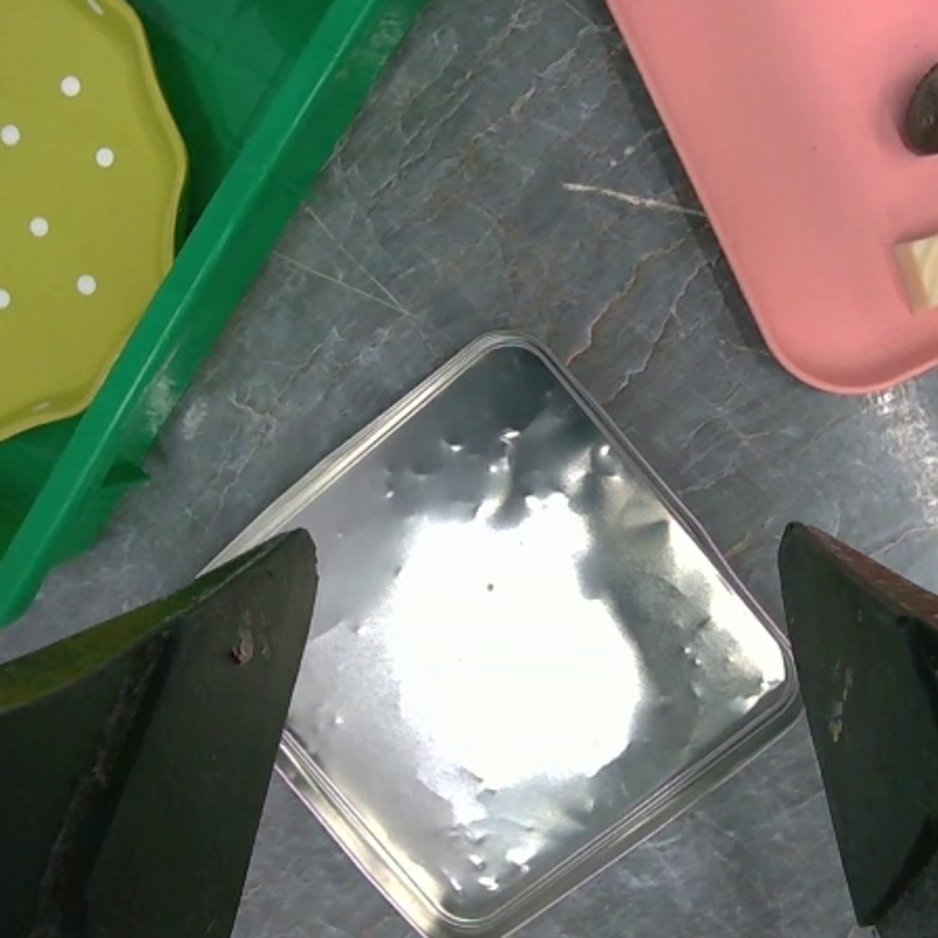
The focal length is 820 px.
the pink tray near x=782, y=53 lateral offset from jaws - 0.083 m to the right.
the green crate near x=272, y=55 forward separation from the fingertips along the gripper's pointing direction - 0.224 m.
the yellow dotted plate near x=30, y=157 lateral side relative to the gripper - Left.
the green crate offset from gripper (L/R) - 0.103 m to the left.
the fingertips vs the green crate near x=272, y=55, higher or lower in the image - Lower.
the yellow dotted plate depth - 0.304 m.
